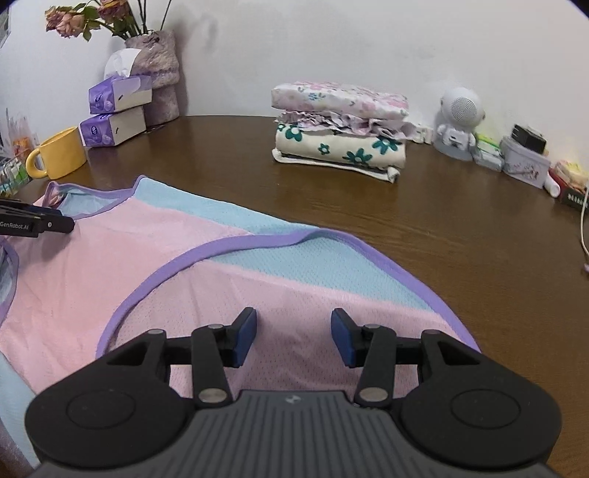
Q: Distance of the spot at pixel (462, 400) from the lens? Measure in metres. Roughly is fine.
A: I'd estimate 0.05 m.
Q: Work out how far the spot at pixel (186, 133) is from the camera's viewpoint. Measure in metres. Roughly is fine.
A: Around 0.48 m.
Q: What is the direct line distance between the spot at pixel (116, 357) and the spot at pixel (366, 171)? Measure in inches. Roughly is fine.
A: 13 in
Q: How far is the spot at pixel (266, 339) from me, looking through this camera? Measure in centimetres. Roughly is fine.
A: 16 cm from the camera.
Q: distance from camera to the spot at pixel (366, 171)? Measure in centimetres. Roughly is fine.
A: It's about 33 cm away.
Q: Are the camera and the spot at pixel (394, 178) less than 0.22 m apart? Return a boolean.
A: False
